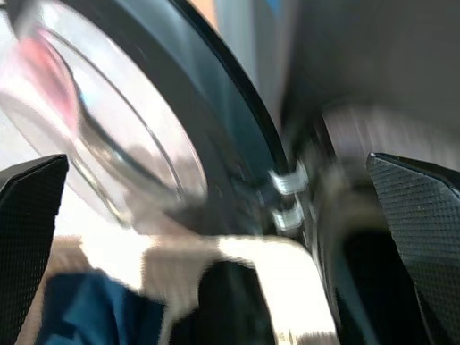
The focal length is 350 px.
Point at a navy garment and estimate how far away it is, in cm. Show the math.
Position in the image: (92, 312)
Edges: (43, 311), (163, 311)
Span in the image = 163 - 43 = 120 px
True span ≈ 12.3 cm
Depth = focal length * true span / span in the image = 350 * 12.3 / 120 = 35.9 cm
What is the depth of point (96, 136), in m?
0.360
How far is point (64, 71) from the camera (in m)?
0.340
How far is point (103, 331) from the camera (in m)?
0.346
